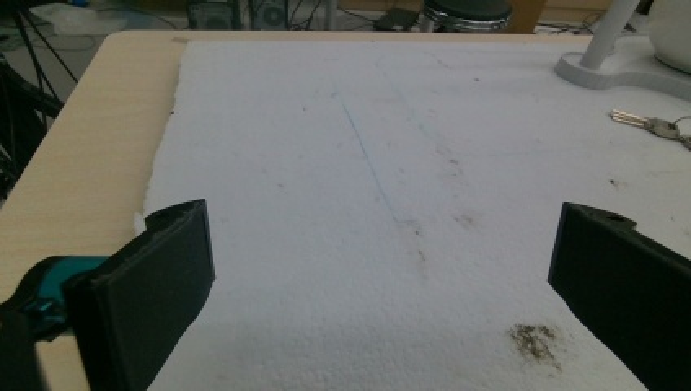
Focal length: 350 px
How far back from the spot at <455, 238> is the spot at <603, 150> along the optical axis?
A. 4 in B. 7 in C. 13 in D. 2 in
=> A.
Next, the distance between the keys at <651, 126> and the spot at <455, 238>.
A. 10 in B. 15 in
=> A.
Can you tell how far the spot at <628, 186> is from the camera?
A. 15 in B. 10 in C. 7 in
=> B.
